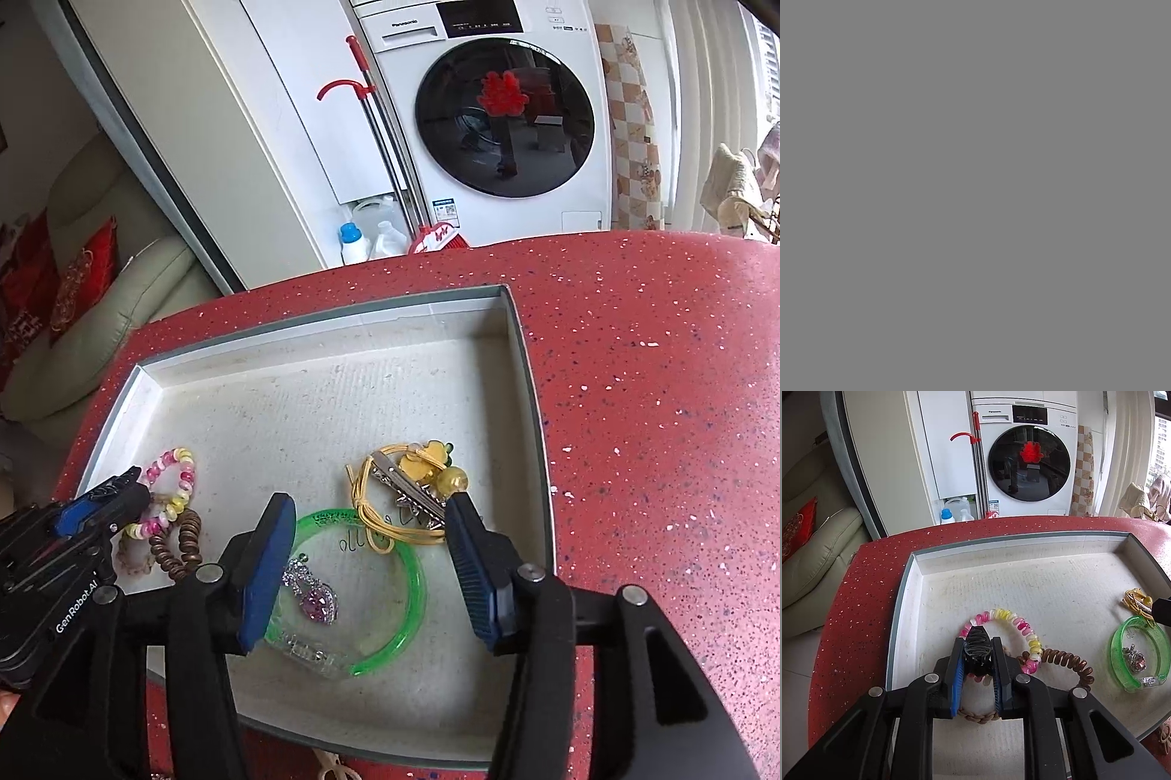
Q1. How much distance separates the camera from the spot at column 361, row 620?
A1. Roughly 13.2 centimeters

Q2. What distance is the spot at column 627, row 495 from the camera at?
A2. Roughly 13.6 centimeters

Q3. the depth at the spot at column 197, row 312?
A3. Roughly 35.4 centimeters

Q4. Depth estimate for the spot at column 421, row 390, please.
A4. Roughly 20.0 centimeters

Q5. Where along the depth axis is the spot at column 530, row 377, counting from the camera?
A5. Roughly 14.5 centimeters

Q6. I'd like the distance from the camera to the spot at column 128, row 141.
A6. Roughly 58.8 centimeters

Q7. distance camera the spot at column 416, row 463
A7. Roughly 16.4 centimeters

